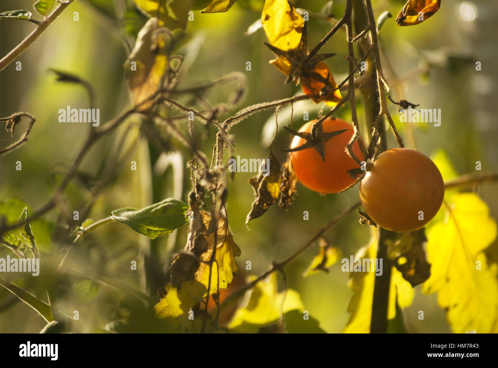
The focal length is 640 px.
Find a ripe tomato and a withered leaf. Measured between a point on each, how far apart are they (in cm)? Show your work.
Ripe tomato: at (402, 190), depth ≈ 22.7 cm
Withered leaf: at (147, 64), depth ≈ 28.7 cm
Difference across the image ≈ 11.5 cm
Depth difference = 28.7 - 22.7 = 6.0 cm
Straight-line distance = √(difference across the image² + depth difference²) = √(11.5² + 6.0²) = 13.0 cm
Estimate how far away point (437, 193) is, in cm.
23.1
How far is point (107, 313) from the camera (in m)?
0.31
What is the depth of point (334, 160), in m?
0.25
